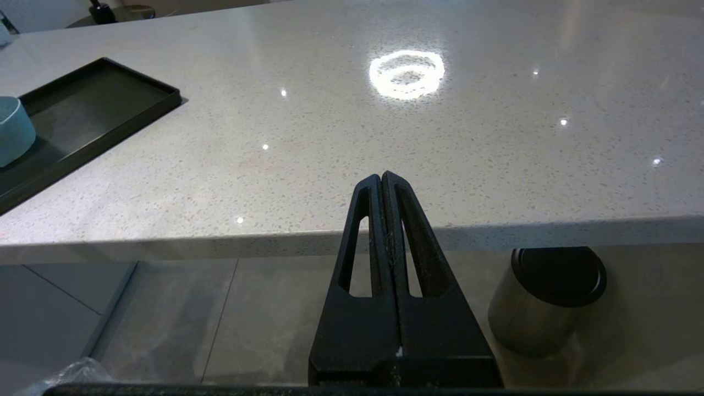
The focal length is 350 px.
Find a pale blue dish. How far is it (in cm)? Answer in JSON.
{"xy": [18, 133], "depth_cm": 42.7}
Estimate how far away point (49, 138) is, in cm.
46.7
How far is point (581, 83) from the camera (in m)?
0.408
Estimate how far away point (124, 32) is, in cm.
71.8
